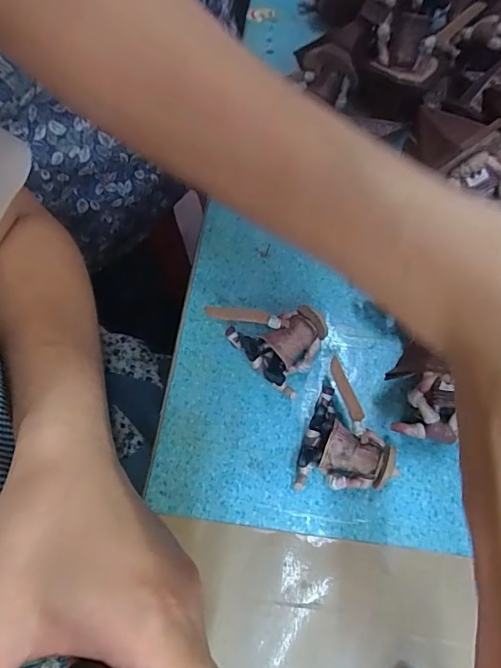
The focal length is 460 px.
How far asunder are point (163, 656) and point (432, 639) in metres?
0.179

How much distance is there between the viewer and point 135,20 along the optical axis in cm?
14.4

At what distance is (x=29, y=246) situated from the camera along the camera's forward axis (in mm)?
302

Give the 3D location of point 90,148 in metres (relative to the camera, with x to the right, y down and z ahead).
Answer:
(-0.139, -0.162, 0.408)

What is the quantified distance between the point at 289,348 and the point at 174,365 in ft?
0.271

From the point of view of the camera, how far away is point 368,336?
0.328 m

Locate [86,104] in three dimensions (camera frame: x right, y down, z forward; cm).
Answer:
(-5.7, -8.0, 16.2)

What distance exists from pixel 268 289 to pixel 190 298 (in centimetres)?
5.9

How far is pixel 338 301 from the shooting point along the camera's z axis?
0.340 meters

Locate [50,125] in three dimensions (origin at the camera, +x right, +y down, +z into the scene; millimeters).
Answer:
(-161, -168, 376)

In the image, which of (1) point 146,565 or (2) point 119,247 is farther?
(2) point 119,247

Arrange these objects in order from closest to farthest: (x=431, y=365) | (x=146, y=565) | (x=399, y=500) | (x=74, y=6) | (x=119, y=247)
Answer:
(x=74, y=6), (x=146, y=565), (x=431, y=365), (x=399, y=500), (x=119, y=247)

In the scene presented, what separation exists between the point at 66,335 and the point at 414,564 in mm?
237

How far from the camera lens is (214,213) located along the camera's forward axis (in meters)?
0.369

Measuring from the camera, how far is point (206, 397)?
1.019 ft

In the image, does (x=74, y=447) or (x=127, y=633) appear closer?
(x=127, y=633)

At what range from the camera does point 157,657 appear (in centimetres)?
14.6

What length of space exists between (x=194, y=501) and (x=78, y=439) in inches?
4.42

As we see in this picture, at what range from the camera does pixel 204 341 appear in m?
0.328

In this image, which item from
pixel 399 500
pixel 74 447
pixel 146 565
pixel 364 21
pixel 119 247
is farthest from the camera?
pixel 119 247

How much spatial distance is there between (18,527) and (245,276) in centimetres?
23.1

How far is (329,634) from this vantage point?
0.253 metres

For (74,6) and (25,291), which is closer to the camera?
(74,6)
